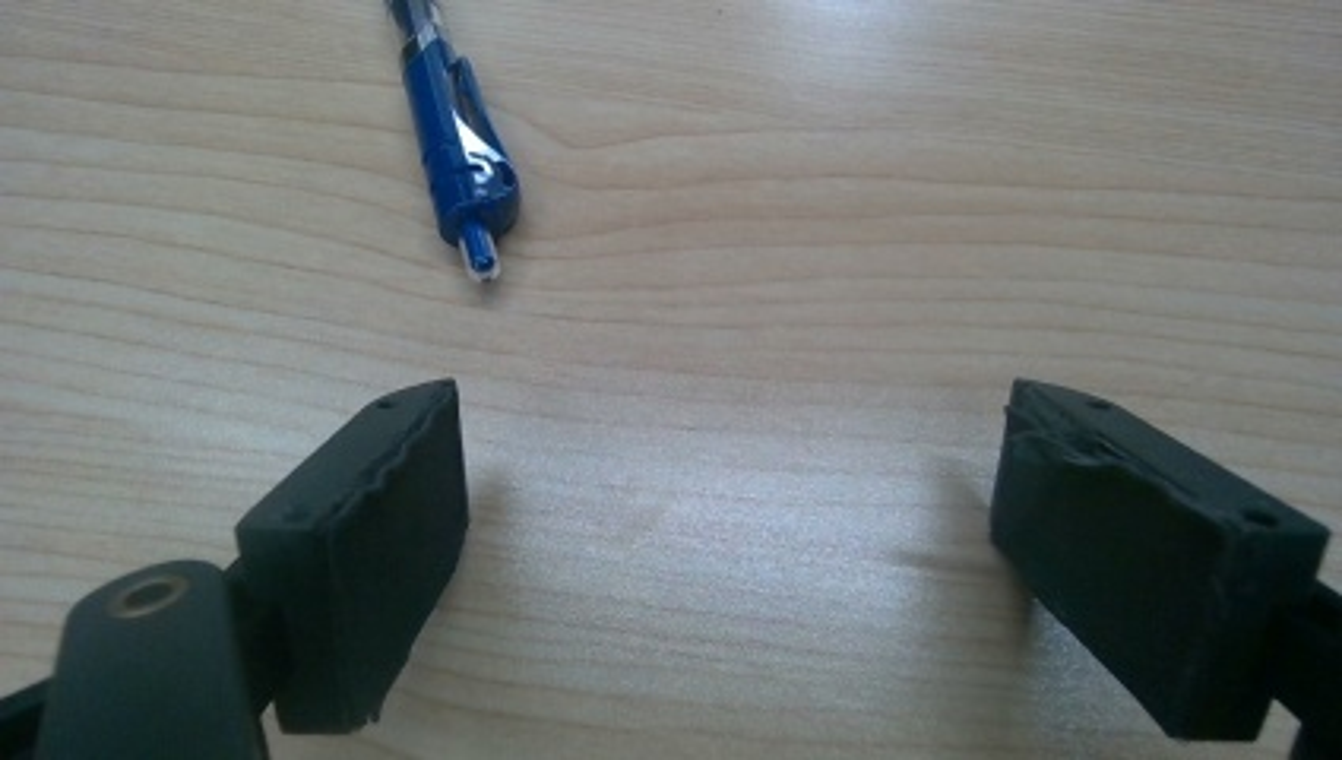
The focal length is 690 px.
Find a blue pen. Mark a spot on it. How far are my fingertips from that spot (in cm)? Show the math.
Where the fingertips would meet: at (724, 419), depth ≈ 11.2 cm
Blue pen: at (466, 166), depth ≈ 12.7 cm
Forward = object depth - fingertip depth = 12.7 - 11.2 = 1.5 cm
Right of the fingertips ≈ -4.6 cm
Down from the fingertips ≈ -4.6 cm
Distance = sqrt(forward^2 + right^2 + down^2) = sqrt(1.5^2 + (-4.6)^2 + (-4.6)^2) = 6.7 cm
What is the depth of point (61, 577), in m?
0.100
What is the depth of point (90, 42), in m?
0.158
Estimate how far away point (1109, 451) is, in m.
0.070
